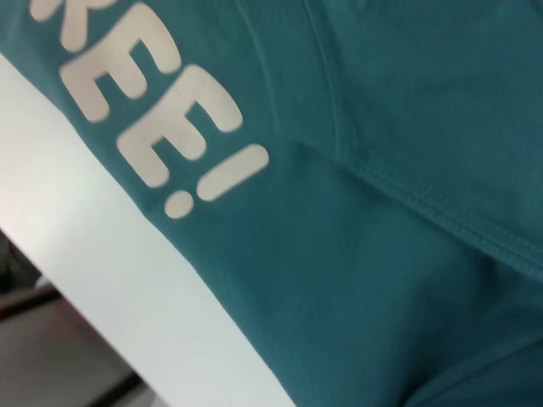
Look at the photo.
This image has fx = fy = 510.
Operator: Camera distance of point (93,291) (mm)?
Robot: The camera is 264 millimetres from point (93,291).
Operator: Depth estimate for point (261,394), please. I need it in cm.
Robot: I'd estimate 24.3 centimetres.
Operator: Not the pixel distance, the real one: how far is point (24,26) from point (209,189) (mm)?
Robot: That's roughly 124 millimetres.
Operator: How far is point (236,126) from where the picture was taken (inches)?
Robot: The camera is 8.9 inches from point (236,126).
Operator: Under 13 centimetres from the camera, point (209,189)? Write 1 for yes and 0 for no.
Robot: 0
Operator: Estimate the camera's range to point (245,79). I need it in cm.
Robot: The depth is 22.0 centimetres.
